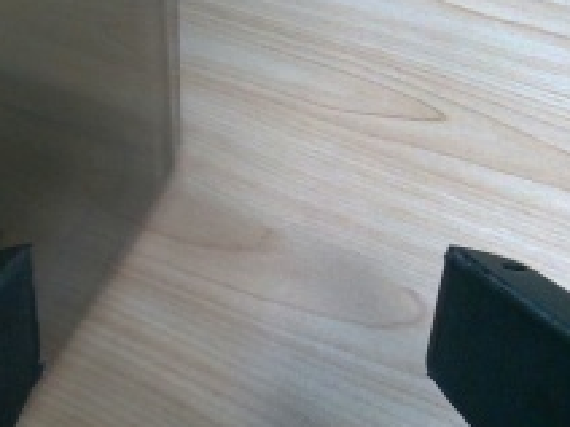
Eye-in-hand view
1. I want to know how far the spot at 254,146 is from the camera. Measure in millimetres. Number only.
178
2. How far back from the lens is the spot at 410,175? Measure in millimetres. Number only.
173
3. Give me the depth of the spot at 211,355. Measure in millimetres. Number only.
140
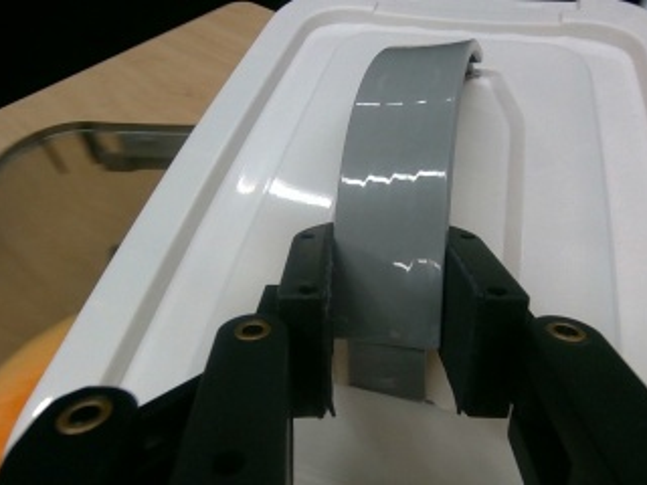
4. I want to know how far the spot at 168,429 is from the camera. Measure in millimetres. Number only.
64
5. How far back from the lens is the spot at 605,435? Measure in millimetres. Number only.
49
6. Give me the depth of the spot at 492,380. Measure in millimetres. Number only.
75
